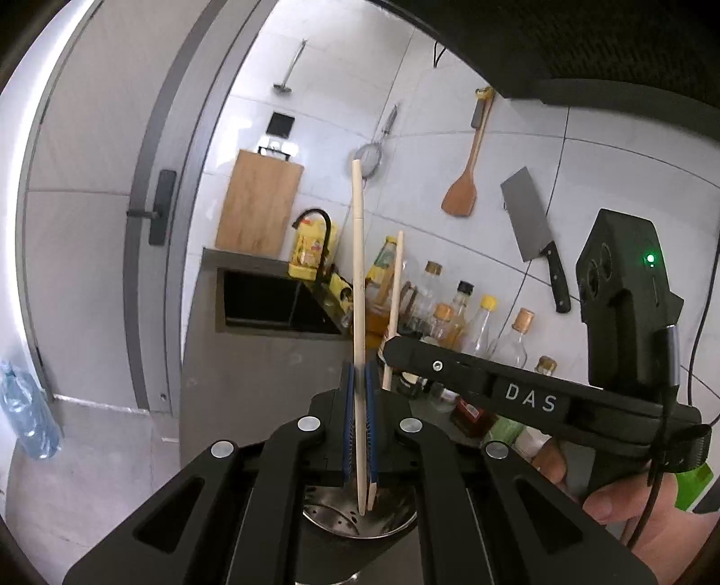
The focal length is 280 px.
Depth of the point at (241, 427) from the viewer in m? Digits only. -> 0.340
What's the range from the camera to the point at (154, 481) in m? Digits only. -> 0.754
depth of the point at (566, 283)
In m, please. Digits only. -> 0.388
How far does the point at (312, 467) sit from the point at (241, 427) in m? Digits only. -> 0.342
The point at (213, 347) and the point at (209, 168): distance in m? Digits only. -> 0.683
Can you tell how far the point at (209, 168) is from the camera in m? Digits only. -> 0.794
